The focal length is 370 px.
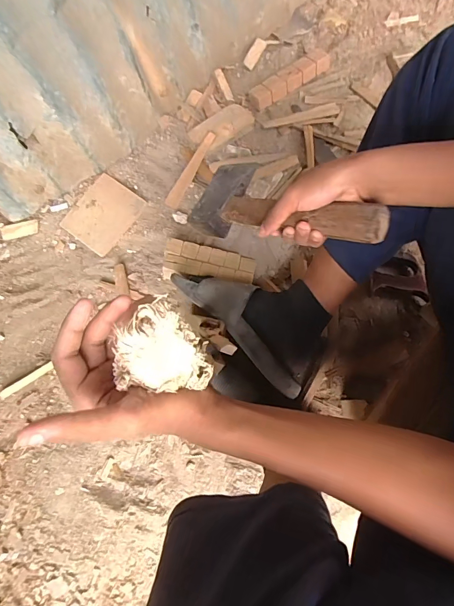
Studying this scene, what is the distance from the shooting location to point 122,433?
221mm

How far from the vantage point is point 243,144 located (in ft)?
2.510

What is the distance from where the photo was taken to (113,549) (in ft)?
1.808

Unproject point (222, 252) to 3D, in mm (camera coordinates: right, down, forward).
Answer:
(-8, -90, 669)

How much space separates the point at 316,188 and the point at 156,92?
21.21 inches

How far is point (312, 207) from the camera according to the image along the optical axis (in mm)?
375

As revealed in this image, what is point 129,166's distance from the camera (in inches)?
30.09

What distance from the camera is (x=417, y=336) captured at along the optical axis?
594 millimetres

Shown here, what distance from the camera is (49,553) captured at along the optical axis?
1.837 feet

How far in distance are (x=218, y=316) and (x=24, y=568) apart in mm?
470

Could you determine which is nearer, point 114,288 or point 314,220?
point 314,220

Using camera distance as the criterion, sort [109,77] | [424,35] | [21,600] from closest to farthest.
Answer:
[21,600], [109,77], [424,35]

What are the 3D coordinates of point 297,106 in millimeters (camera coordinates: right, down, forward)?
(152, -422, 799)

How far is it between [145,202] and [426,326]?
560 mm

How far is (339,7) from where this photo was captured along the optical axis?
84.7cm

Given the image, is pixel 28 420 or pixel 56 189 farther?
pixel 56 189

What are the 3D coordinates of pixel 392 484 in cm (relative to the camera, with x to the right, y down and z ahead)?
(10.4, 11.4, 23.2)

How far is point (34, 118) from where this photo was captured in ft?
2.041

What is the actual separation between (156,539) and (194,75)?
0.851 metres

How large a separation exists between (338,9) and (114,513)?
43.36 inches

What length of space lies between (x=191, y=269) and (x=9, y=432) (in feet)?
1.314

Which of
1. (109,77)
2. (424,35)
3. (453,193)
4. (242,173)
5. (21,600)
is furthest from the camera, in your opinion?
(424,35)

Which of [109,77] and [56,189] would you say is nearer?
[109,77]
